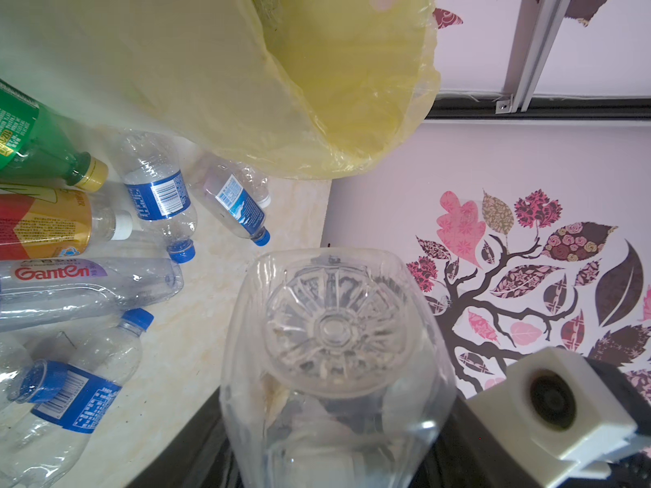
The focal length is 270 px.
direction to move the yellow bag near [205, 73] to reach the bottle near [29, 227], left or right: left
Considering only the image's vertical axis, the way the bottle lies from the yellow bag near [205, 73] is down.
the yellow bag near [205, 73] is the destination; in depth from the camera, the bottle goes closer
